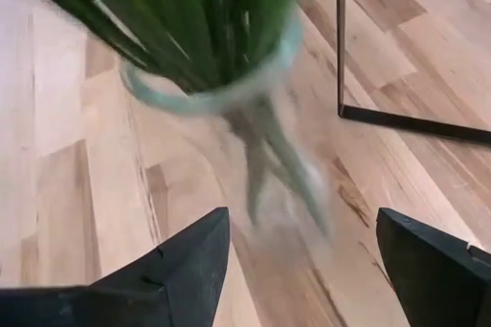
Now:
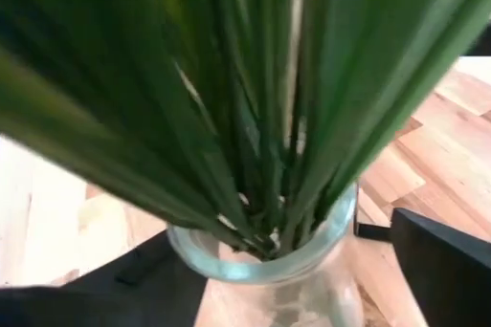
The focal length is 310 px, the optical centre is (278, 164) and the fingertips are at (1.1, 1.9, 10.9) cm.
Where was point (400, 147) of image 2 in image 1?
[399, 35]
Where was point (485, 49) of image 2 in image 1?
out of view
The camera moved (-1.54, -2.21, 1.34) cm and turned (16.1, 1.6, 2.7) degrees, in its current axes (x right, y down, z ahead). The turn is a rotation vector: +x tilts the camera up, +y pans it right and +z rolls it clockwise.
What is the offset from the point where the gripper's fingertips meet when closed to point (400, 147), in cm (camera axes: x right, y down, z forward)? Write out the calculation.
Same point in image 1: (399, 35)
Lens distortion: small
Without the rotation = (399, 35) rotated by (-16.1, -1.6, -2.7) degrees = (377, 125)
Shift in x = 377 - 400 = -23 px
Pixels from centre = 377 - 278 = 99 px
Depth = (focal length * move right - pixels from centre * move ahead) / shift = (310 * (-1.54) - 99 * 1.34) / (-23) = (-477.4 - 132.66) / (-23) = -610.06 / (-23) = 26.5 cm
Right of the camera = (x - centre x) * depth / focal length = (400 - 278) * 26.5 / 310 = 10.4 cm
Down from the camera = (y - centre y) * depth / focal length = (147 - 164) * 26.5 / 310 = -1.5 cm
Offset = (right, down, depth) - fingertips = (10.4, -1.5, 26.5) - (1.1, 1.9, 10.9) = (9.3, -3.4, 15.6) cm
Between the fingers? no
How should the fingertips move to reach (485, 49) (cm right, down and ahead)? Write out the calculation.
Same point in image 1: out of view, so can't triangulate
Depth ≈ 10.5 cm
Right of the camera = (x - centre x) * depth / focal length = (485 - 278) * 10.5 / 310 = 7.0 cm
Down from the camera = (y - centre y) * depth / focal length = (49 - 164) * 10.5 / 310 = -3.9 cm
Offset = (right, down, depth) - fingertips = (7.0, -3.9, 10.5) - (1.1, 1.9, 10.9) = (5.9, -5.8, -0.4) cm
Between the fingers? no
